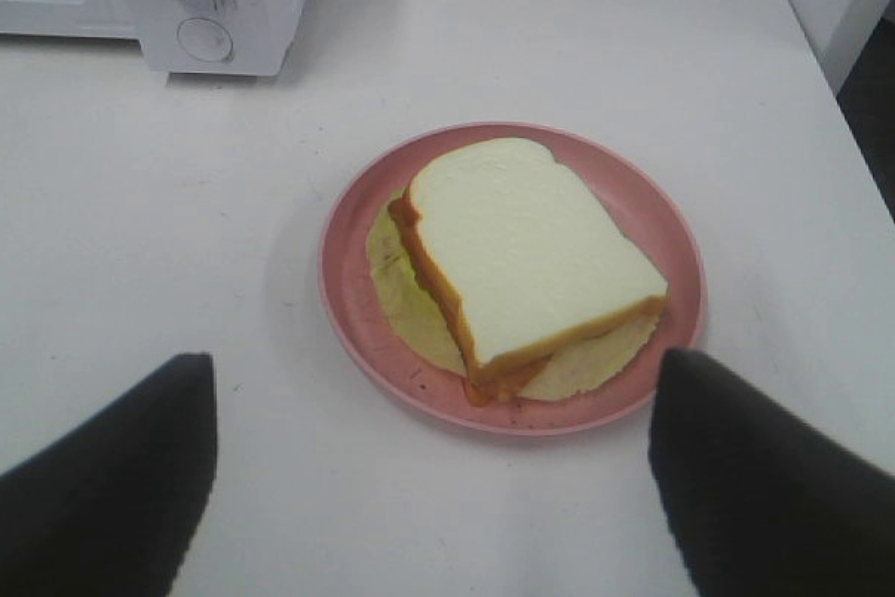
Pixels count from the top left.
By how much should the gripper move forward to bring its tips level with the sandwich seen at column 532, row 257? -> 24.1 cm
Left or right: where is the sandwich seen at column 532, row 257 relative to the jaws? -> Right
